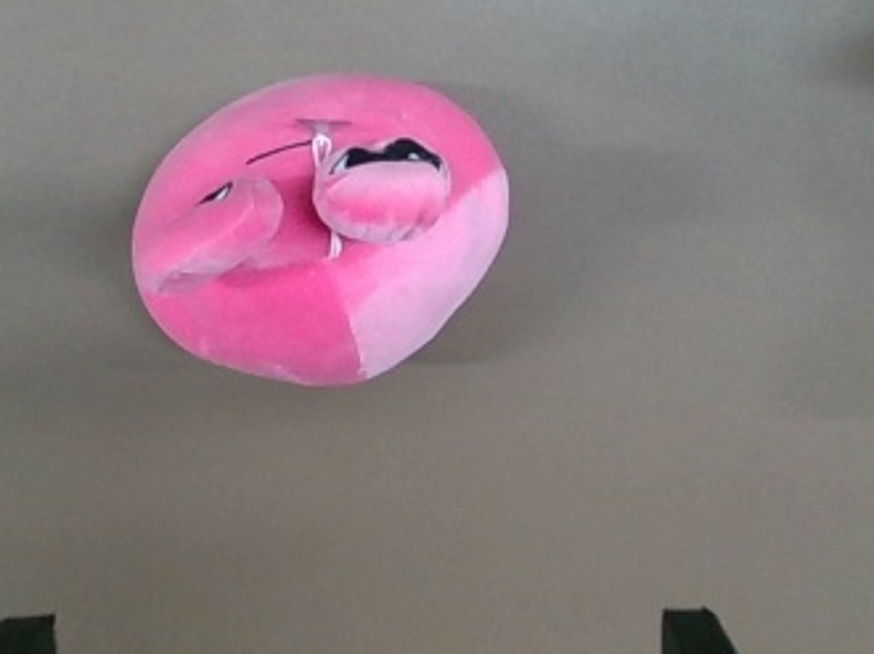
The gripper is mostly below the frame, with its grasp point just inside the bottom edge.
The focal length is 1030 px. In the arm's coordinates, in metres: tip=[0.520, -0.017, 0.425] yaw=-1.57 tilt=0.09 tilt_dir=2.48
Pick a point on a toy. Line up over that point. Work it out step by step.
Toy: pixel (321, 221)
Spot straight below the gripper: (434, 275)
Gap right in the image: about -0.046 m
Gap up in the image: about 0.027 m
Image right, in the arm's axes = (cos(yaw), sin(yaw)) = (cos(-1.57), sin(-1.57)) = (0.001, -1.000)
Image up, in the arm's axes = (-sin(yaw), cos(yaw)) = (1.000, 0.001)
Move = gap right * image right + gap up * image up = -0.046 * (0.001, -1.000) + 0.027 * (1.000, 0.001) = (0.027, 0.046) m
Target = tip + move = (0.520, -0.017) + (0.027, 0.046) = (0.547, 0.029) m
Length of the move = sqrt(0.027^2 + 0.046^2) = 0.053 m
Lined up before moving (within 0.02 m)? 0.053 >= 0.02, so no
